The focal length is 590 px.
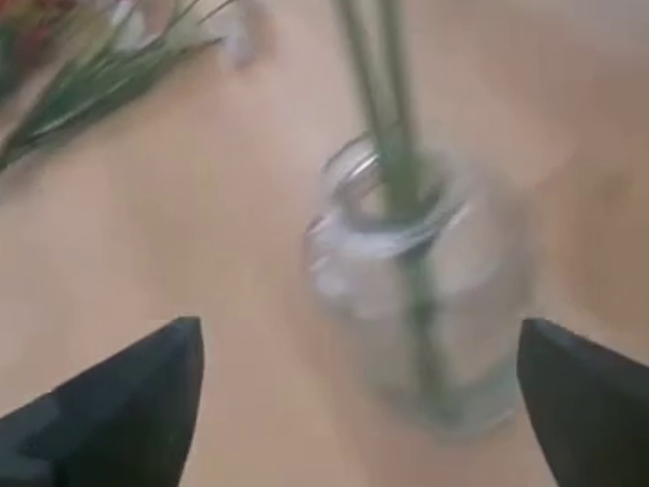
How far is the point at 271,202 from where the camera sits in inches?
10.89

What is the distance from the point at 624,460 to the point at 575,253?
146 millimetres

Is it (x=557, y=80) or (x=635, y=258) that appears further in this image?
(x=557, y=80)

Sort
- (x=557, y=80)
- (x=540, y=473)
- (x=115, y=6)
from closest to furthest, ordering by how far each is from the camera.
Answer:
(x=540, y=473), (x=557, y=80), (x=115, y=6)

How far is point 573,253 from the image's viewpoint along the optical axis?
8.40 inches

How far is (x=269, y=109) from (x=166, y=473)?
0.847ft

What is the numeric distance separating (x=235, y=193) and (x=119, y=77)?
0.144 metres

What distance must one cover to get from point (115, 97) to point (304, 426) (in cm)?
26.3

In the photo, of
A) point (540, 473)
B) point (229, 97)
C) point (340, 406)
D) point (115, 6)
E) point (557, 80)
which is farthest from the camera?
point (115, 6)

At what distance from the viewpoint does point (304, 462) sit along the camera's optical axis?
198 millimetres

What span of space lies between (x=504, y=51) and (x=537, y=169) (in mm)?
79

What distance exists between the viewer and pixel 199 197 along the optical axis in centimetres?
29.6

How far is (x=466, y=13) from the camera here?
0.315m

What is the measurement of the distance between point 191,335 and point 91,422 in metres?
0.031

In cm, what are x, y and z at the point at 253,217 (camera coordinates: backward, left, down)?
(-27.5, 3.4, -1.2)

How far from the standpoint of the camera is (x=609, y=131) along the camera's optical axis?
24.0 cm

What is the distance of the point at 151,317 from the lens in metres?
0.258

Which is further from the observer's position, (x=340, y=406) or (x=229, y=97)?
(x=229, y=97)

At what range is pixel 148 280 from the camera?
0.272 meters

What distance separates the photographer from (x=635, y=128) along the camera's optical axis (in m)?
0.237

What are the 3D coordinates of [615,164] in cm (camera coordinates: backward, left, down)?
(-23.0, -11.4, -3.1)

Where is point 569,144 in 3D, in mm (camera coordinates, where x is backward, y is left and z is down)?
(-242, -101, -41)

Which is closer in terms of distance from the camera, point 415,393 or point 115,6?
point 415,393
